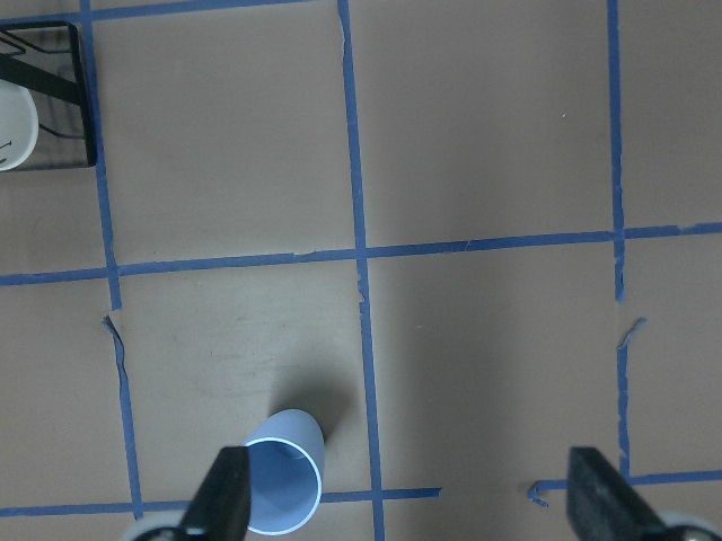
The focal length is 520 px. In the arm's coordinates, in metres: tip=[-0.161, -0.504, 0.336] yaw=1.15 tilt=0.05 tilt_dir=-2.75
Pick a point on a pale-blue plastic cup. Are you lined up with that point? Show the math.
Pale-blue plastic cup: at (299, 467)
Spot straight below the gripper: (389, 306)
Error right in the image ≈ -0.089 m
Error up in the image ≈ -0.156 m
Image right, in the arm's axes = (cos(yaw), sin(yaw)) = (cos(1.15), sin(1.15)) = (0.408, 0.913)
Image up, in the arm's axes = (-sin(yaw), cos(yaw)) = (-0.913, 0.408)
Move = error right × image right + error up × image up = -0.089 × (0.408, 0.913) + (-0.156) × (-0.913, 0.408) = (0.106, -0.145) m
Target = tip + move = (-0.161, -0.504) + (0.106, -0.145) = (-0.055, -0.649) m
Length of the move = √(0.106² + (-0.145)²) = 0.180 m
Lined up (within 0.02 m)? 0.180 ≥ 0.02, so no
